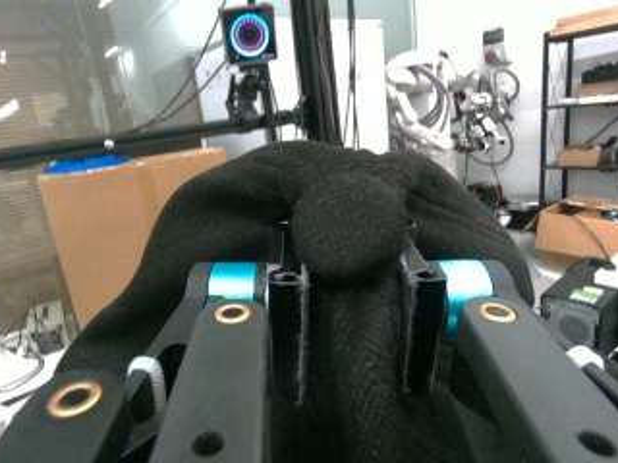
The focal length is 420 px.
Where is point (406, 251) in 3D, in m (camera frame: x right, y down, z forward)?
(0.022, 0.005, 0.096)

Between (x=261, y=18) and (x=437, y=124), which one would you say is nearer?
(x=261, y=18)

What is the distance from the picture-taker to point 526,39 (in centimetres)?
288.2

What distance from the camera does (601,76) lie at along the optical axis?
8.256ft

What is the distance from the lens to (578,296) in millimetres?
1309

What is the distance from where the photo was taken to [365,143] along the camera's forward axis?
2208 millimetres

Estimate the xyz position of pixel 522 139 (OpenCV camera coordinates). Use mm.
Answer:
(1508, -650, 3008)

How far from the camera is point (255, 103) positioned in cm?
114.9

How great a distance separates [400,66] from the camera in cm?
260.2

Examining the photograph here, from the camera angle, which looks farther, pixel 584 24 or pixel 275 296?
pixel 584 24

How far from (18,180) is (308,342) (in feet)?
8.473

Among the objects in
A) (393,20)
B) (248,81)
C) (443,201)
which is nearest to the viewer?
(443,201)

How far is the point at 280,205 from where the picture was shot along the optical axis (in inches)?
4.72

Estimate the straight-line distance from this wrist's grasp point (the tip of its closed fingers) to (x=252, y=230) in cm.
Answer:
2.3

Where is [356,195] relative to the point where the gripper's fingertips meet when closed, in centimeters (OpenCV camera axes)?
(0.5, -1.4, -1.8)

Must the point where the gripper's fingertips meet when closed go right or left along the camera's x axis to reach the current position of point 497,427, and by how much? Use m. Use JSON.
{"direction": "right", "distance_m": 0.022}

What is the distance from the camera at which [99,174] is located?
1.561 m

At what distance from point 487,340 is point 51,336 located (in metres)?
2.184

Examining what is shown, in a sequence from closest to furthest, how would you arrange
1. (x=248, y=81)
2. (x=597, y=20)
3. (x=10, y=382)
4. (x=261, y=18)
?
(x=261, y=18) < (x=248, y=81) < (x=10, y=382) < (x=597, y=20)

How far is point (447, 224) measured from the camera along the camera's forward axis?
130 millimetres

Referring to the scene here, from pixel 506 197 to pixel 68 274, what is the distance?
2888 mm

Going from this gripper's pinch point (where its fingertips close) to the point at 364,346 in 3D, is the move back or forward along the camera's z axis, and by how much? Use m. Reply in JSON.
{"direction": "back", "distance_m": 0.027}

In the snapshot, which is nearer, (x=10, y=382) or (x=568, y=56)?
(x=10, y=382)

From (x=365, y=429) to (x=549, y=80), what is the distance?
3323 mm

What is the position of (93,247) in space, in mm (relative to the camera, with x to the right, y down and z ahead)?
(-844, 64, 1614)

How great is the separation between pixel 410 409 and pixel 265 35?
1.054 meters
